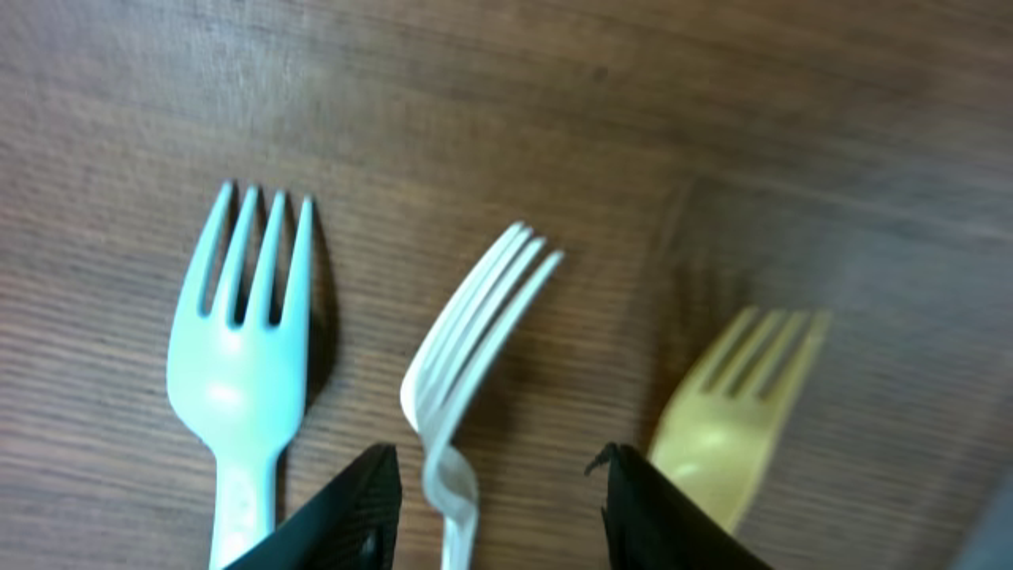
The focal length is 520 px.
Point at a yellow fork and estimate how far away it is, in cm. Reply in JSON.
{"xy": [720, 415], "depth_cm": 10.6}
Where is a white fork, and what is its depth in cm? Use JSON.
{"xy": [239, 364], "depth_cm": 9.4}
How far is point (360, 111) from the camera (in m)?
0.092
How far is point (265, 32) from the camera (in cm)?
8.8
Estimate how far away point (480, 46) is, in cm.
9.0
